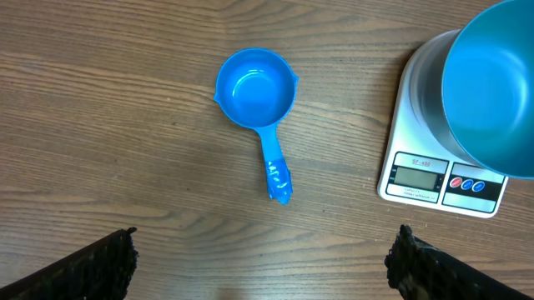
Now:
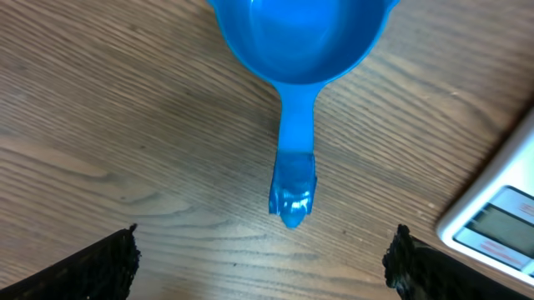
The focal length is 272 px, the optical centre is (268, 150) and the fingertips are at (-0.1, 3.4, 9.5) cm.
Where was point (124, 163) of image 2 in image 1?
[178, 202]
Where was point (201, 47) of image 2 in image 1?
[211, 124]
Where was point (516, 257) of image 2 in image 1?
[427, 194]
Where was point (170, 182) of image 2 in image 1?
[208, 207]
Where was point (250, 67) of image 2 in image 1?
[240, 124]
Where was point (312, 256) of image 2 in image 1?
[309, 234]
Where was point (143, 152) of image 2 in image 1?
[189, 192]
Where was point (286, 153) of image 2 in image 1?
[268, 162]
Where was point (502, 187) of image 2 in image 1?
[395, 153]
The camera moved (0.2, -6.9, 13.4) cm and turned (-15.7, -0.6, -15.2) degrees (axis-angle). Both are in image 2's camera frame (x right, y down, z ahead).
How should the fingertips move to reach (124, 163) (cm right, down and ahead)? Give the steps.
Match in image 1: (178, 202)
Lens distortion: small
Without the rotation = (178, 202) rotated by (15.7, 0.6, 15.2) degrees = (181, 103)
Parallax in y = 103 - 163 = -60 px
Pixels from centre = 103 - 150 = -47 px
Depth = (focal length * move down - pixels from centre * move ahead) / parallax = (272 * (-6.9) - (-47) * 13.4) / (-60) = (-1876.8 - (-629.8)) / (-60) = -1247 / (-60) = 20.8 cm
Right of the camera = (x - centre x) * depth / focal length = (124 - 268) * 20.8 / 272 = -11.0 cm
Down from the camera = (y - centre y) * depth / focal length = (163 - 150) * 20.8 / 272 = 1.0 cm
From the fingertips = (right, down, depth) - fingertips = (-11.0, 1.0, 20.8) - (-0.1, 3.4, 9.5) = (-10.9, -2.4, 11.3) cm
Between the fingers? no
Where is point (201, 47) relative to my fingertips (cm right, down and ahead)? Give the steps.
Match in image 1: (211, 124)
Lens distortion: small
Without the rotation = (211, 124) rotated by (15.7, 0.6, 15.2) degrees = (230, 31)
Parallax in x = 230 - 201 = 29 px
Pixels from centre = 230 - 268 = -38 px
Depth = (focal length * move right - pixels from centre * move ahead) / parallax = (272 * 0.2 - (-38) * 13.4) / 29 = (54.4 - (-509.2)) / 29 = 563.6 / 29 = 19.4 cm
Right of the camera = (x - centre x) * depth / focal length = (201 - 268) * 19.4 / 272 = -4.8 cm
Down from the camera = (y - centre y) * depth / focal length = (47 - 150) * 19.4 / 272 = -7.3 cm
From the fingertips = (right, down, depth) - fingertips = (-4.8, -7.3, 19.4) - (-0.1, 3.4, 9.5) = (-4.7, -10.7, 9.9) cm
Between the fingers? no
